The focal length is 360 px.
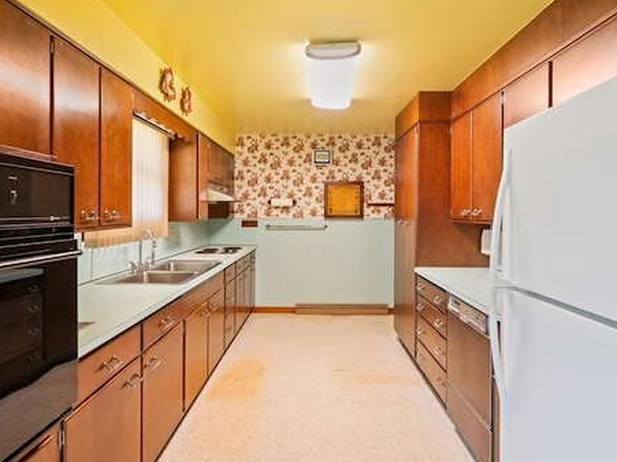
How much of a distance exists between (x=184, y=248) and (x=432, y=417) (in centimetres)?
304

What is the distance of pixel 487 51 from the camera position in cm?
243

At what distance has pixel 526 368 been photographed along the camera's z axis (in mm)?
1156

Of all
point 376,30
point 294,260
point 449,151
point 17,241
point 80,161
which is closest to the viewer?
point 17,241

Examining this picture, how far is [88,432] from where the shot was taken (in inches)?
52.0

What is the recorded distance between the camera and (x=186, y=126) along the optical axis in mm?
3181

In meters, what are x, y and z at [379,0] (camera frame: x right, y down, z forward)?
(0.36, -1.17, 1.80)

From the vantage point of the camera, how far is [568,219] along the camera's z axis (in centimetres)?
95

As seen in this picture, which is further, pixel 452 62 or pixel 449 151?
pixel 449 151

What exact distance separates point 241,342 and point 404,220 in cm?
219

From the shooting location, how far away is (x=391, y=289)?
513 cm

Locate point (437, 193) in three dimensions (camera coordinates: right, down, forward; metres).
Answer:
(1.17, -0.35, 3.26)

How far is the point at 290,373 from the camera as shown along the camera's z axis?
320 cm

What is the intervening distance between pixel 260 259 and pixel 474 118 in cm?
337

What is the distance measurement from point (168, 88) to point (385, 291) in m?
3.79

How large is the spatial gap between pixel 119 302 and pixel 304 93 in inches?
94.5

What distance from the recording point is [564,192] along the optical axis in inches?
38.3

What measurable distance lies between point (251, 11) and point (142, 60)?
83cm

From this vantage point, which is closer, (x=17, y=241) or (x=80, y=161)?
(x=17, y=241)

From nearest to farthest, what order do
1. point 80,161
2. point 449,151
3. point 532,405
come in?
point 532,405
point 80,161
point 449,151

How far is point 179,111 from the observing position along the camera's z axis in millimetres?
2956

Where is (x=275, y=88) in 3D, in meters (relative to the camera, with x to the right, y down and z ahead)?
(-0.29, -1.27, 3.17)
